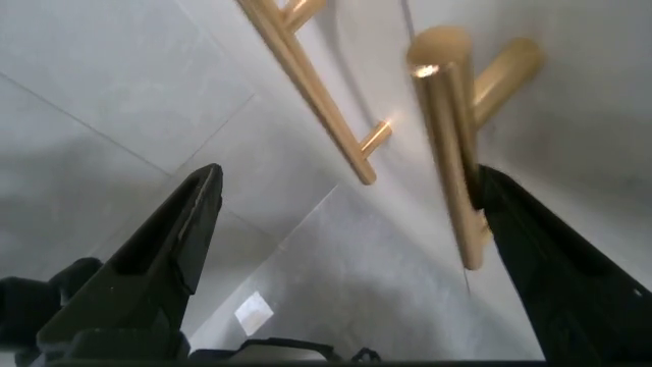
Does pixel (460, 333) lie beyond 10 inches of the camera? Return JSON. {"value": true}
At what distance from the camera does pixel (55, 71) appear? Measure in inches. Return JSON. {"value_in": 17.7}
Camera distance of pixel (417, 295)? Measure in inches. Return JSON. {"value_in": 26.2}
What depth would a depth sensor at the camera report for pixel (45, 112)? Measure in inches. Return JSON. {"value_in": 18.5}
